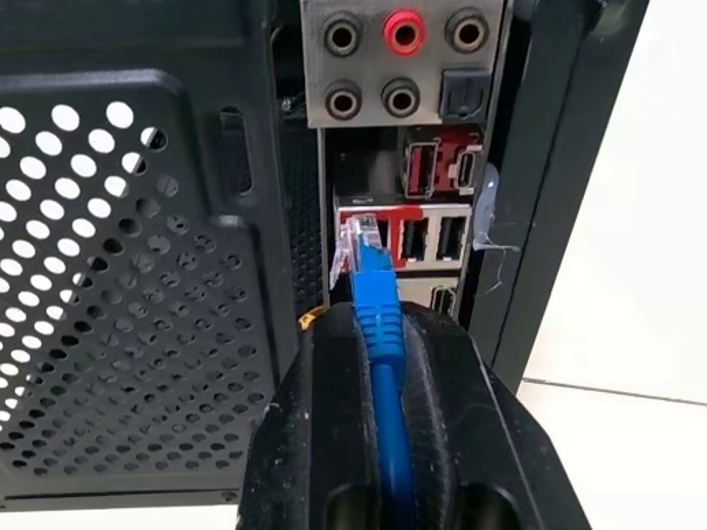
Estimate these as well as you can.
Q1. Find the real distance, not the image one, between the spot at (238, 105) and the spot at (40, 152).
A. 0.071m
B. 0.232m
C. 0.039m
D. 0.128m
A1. C

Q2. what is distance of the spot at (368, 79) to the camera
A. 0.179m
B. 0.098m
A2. B

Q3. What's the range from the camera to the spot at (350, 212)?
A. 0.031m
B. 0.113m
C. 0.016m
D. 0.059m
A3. B

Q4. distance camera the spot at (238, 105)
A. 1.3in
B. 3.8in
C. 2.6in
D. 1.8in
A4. B

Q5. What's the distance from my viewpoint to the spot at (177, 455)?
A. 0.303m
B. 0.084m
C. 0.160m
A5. C

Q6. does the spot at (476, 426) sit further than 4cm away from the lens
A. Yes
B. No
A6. A

